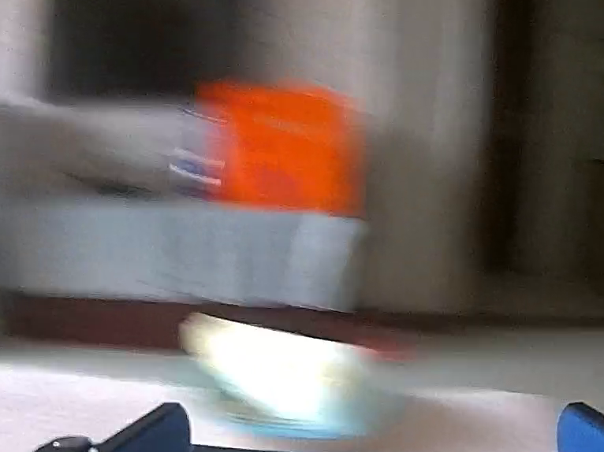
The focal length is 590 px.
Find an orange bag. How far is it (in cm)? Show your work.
Position in the image: (285, 142)
Opposite edges: (276, 208), (284, 88)
Span in the image = √((284 - 276)² + (208 - 88)²) = 120 px
True span ≈ 38.3 cm
Distance = focal length × true span / span in the image = 590 × 38.3 / 120 = 188.3 cm
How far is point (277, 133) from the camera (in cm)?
177.1
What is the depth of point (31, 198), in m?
1.990
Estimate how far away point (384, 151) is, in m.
2.222
